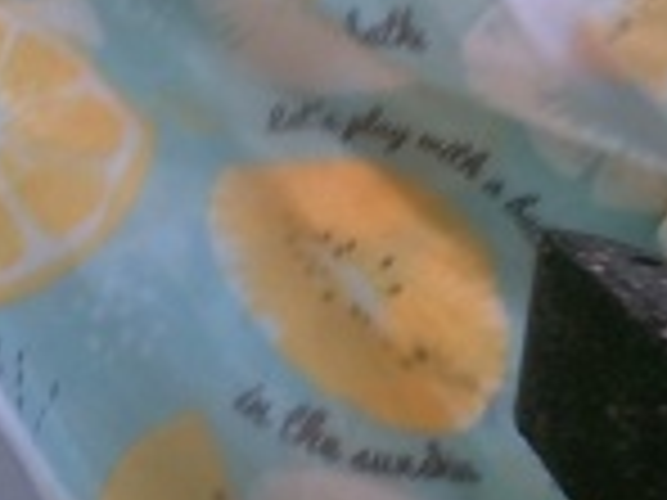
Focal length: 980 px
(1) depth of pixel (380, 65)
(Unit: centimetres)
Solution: 16.6 centimetres
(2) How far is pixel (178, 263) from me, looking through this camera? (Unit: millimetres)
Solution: 136 millimetres
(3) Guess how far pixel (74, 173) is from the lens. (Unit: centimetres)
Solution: 13.8 centimetres
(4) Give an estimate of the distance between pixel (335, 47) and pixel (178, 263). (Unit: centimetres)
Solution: 5.2 centimetres
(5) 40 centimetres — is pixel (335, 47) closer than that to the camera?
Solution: Yes
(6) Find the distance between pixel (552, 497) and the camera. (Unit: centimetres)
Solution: 13.3 centimetres
